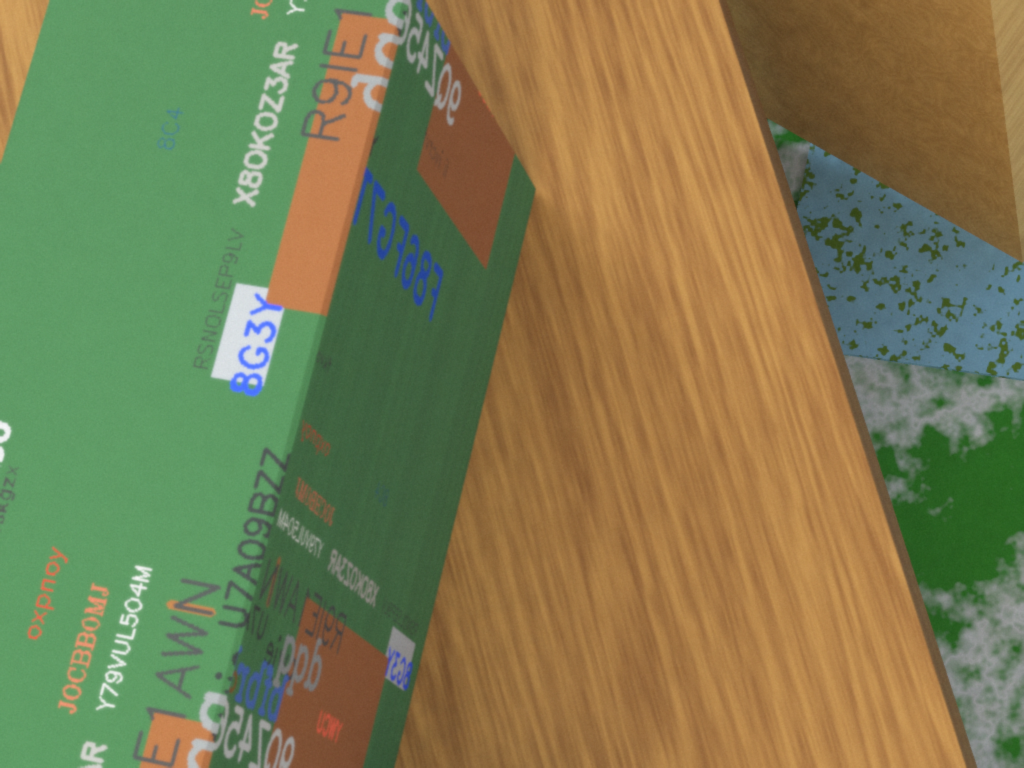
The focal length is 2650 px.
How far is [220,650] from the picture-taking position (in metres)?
0.383

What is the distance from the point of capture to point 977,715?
2.534 ft

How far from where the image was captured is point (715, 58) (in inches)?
19.37

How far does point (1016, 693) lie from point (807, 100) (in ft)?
0.612

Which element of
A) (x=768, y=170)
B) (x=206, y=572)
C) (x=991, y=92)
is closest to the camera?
(x=206, y=572)

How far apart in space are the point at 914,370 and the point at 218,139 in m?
0.435

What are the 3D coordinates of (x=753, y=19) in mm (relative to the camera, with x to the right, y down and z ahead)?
(69, -105, 760)

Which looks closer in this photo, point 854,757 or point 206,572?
point 206,572

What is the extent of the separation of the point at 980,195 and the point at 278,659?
16.68 inches

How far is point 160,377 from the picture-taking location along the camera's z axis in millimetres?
398

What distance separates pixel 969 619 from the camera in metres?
0.781

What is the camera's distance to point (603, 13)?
19.68 inches

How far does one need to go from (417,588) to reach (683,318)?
69 millimetres

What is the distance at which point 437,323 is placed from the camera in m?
0.448

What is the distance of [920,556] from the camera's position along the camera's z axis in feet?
2.592

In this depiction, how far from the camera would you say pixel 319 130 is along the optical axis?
1.326 feet

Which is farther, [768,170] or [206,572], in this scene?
[768,170]

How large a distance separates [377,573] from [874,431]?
1.279ft

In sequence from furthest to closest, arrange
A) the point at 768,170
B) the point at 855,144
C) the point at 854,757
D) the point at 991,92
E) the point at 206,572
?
the point at 855,144
the point at 991,92
the point at 768,170
the point at 854,757
the point at 206,572

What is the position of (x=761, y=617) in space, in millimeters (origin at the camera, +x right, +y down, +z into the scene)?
(43, 40, 459)

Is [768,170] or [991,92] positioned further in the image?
[991,92]

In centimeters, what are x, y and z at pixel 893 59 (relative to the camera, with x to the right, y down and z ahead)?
(10.3, -8.8, 71.6)

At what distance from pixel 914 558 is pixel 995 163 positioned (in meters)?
0.125
